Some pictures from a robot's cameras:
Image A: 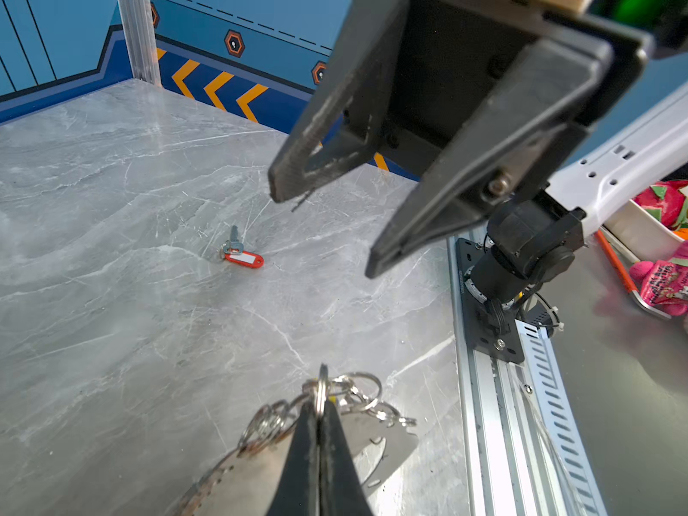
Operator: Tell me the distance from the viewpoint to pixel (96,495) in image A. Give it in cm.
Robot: 18.7 centimeters
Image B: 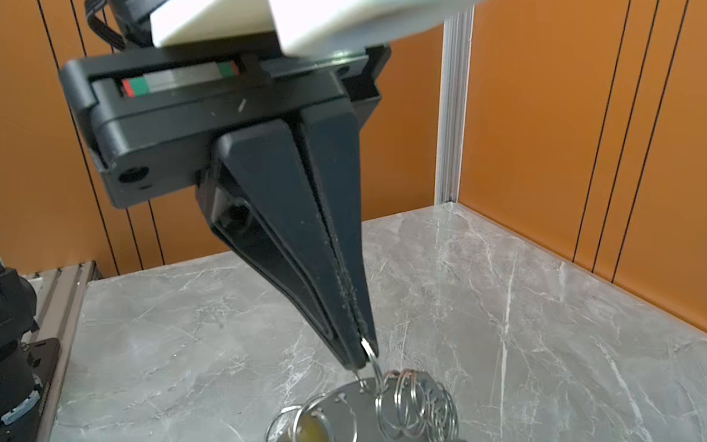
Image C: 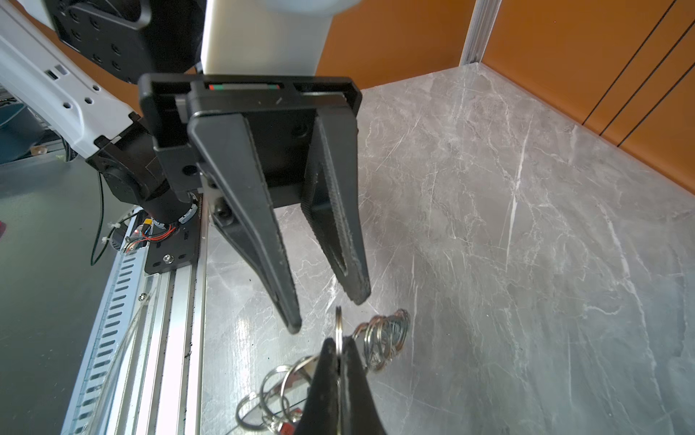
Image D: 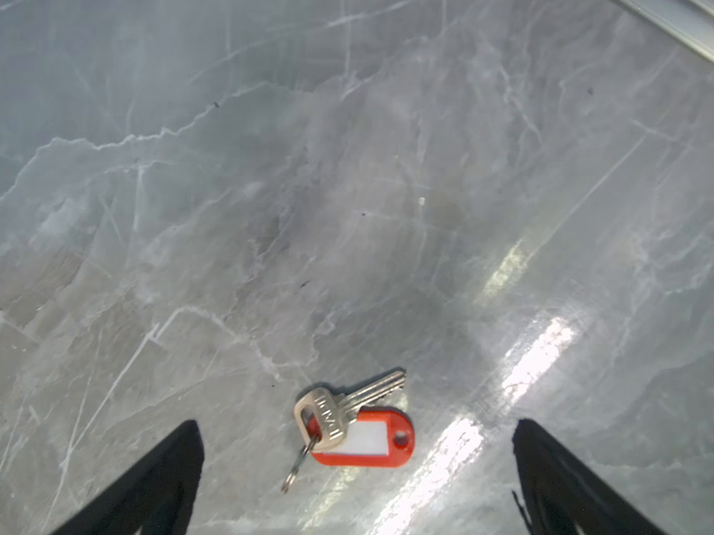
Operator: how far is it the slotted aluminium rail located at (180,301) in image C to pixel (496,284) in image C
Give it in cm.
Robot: 40.6 centimeters
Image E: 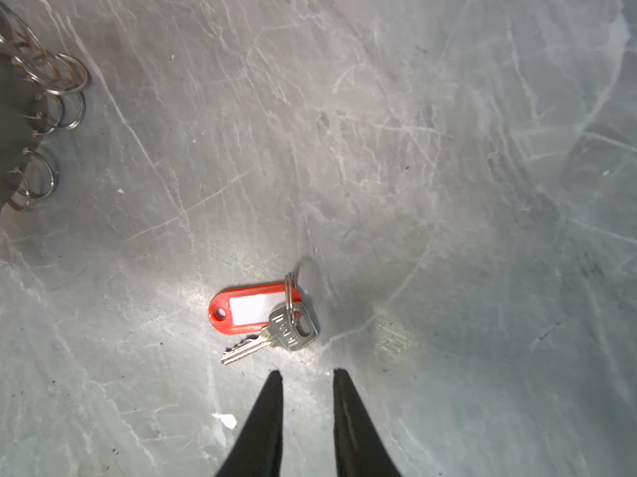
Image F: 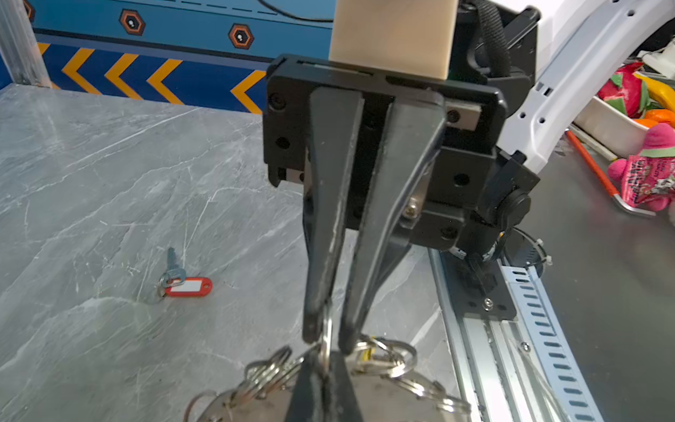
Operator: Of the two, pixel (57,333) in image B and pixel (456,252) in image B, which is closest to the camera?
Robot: Pixel (57,333) in image B
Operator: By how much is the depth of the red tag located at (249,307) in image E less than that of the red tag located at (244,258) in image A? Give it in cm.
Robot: 21.6 centimeters
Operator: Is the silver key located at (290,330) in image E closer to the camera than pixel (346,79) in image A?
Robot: No
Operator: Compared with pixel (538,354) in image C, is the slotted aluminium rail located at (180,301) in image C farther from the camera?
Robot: Yes
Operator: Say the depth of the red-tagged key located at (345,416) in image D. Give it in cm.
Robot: 14.7 centimeters
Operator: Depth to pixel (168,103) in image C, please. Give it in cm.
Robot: 10.2 centimeters
